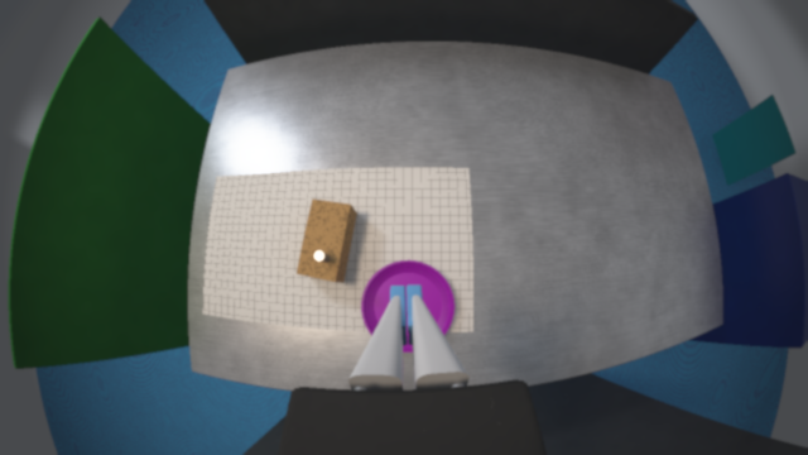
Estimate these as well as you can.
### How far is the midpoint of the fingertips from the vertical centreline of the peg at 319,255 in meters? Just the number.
0.125

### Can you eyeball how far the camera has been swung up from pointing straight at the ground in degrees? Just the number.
12

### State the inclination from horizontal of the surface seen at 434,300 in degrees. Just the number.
2

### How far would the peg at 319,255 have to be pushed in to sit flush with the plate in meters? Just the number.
0.029

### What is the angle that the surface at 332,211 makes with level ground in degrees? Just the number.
0

